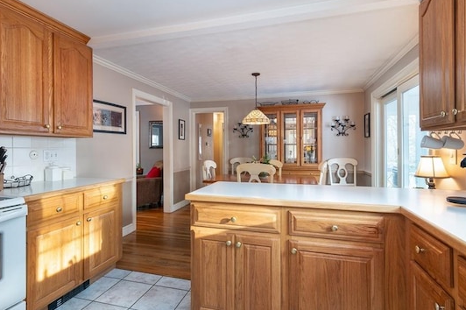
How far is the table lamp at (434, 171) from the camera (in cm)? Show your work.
Endpoints: (414, 175), (450, 175)
Physical span ≈ 27.6 cm
Apparent span = 450 − 414 = 36 px
Focal length ≈ 260 px
Distance from the camera = focal length × physical span ÷ apparent span = 260 × 27.6 ÷ 36 = 199.3 cm
